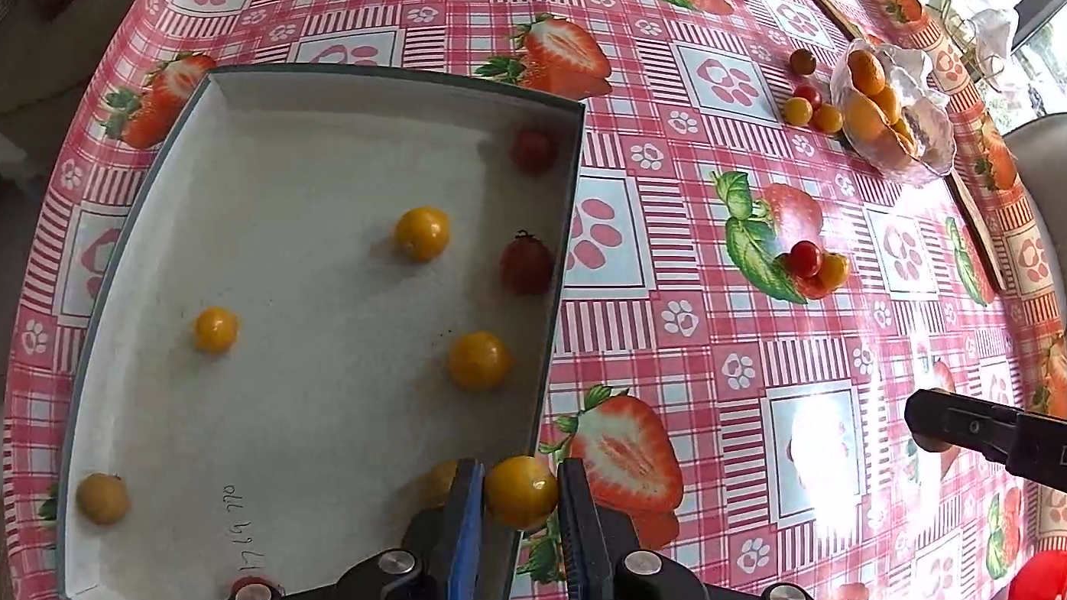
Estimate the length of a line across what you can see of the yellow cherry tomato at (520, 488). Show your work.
Real span ≈ 2.0 cm
Edges: (517, 456), (526, 530)
Apparent span = √((526 − 517)² + (530 − 456)²) = 75 px
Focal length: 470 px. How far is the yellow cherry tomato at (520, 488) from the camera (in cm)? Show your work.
Depth = focal length × real span / apparent span = 470 × 2.0 / 75 = 12.5 cm
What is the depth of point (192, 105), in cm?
18.4
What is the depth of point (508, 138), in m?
0.230
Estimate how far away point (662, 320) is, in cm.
22.3
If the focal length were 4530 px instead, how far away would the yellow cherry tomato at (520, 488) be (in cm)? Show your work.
Depth = focal length × real span / apparent span = 4530 × 2.0 / 75 = 120.8 cm
